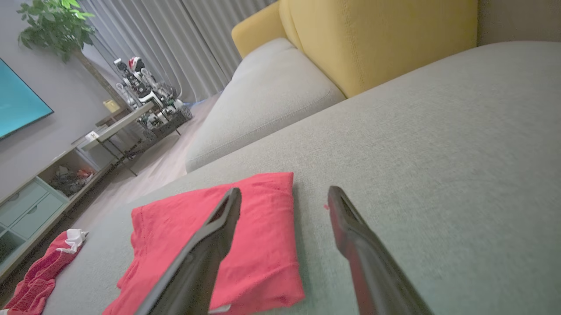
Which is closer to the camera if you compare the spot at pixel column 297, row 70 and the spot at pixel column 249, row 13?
the spot at pixel column 297, row 70
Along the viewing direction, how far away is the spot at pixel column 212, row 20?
about 10.3 feet
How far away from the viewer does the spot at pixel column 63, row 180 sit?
about 6.6 feet
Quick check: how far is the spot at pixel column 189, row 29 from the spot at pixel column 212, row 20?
about 1.2 feet
